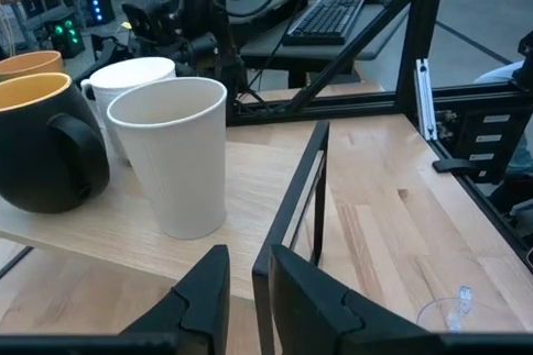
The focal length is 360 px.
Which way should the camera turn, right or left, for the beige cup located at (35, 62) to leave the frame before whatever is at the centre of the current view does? Right.
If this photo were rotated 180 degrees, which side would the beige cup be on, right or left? Right.
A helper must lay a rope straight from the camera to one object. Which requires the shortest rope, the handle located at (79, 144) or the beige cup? The handle.
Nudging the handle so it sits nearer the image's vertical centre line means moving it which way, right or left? Right.
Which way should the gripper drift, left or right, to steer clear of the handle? Right.
